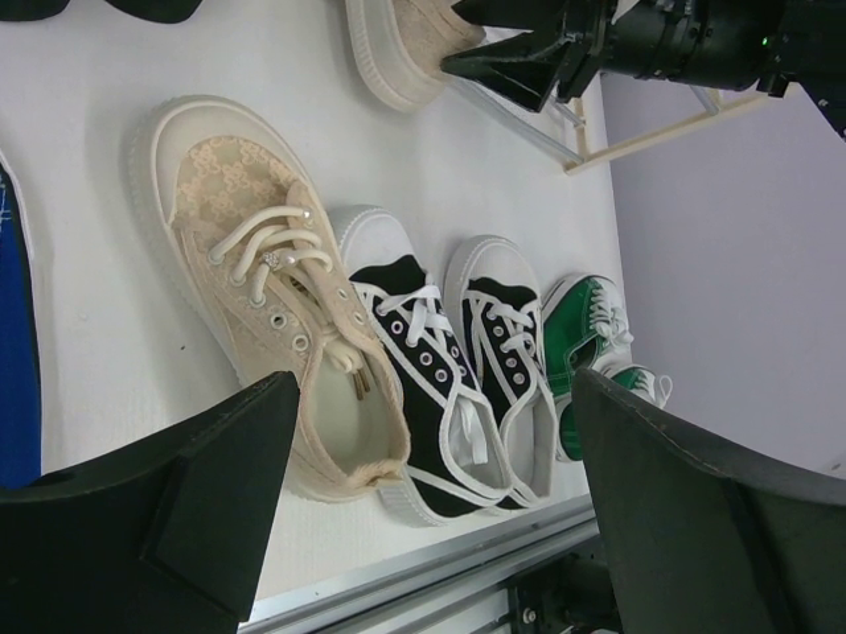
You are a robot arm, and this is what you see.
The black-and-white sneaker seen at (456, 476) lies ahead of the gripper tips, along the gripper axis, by 6.0 cm.
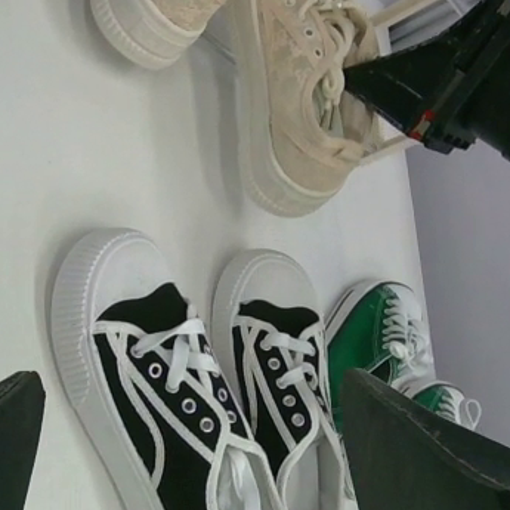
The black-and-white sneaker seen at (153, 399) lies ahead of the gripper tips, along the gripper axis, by 10.0 cm.
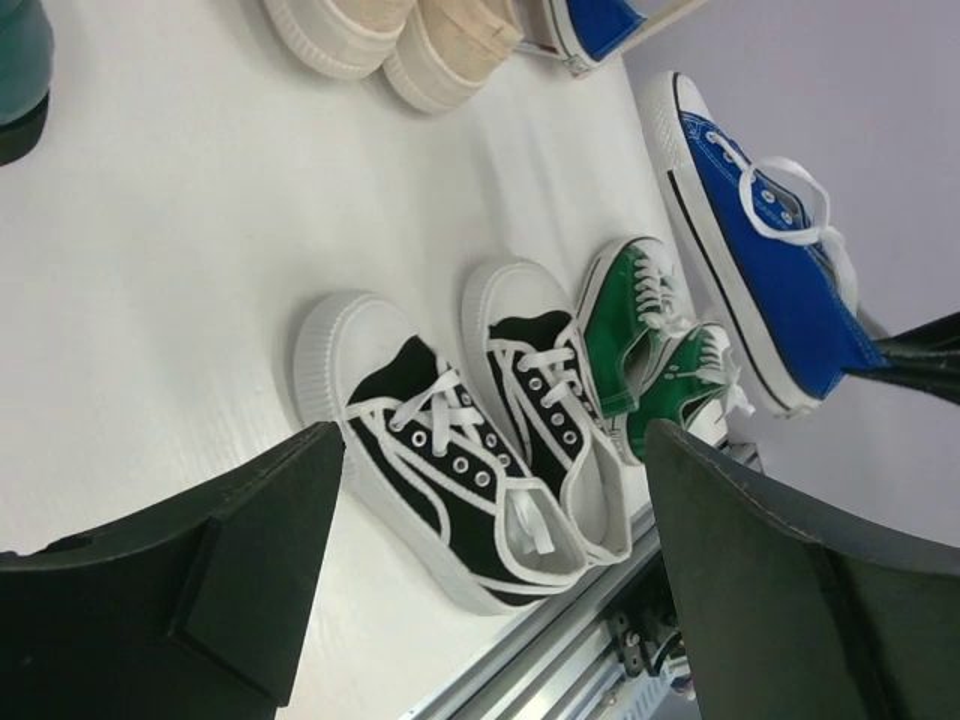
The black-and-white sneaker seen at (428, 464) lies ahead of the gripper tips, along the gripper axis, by 9.5 cm.
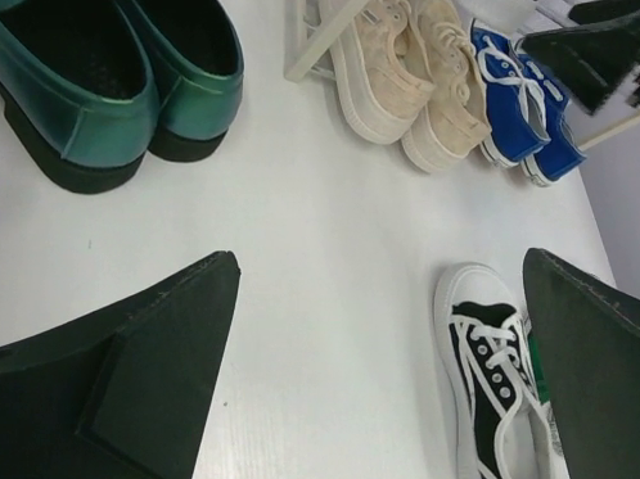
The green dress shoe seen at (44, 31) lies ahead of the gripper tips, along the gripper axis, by 22.3 cm.
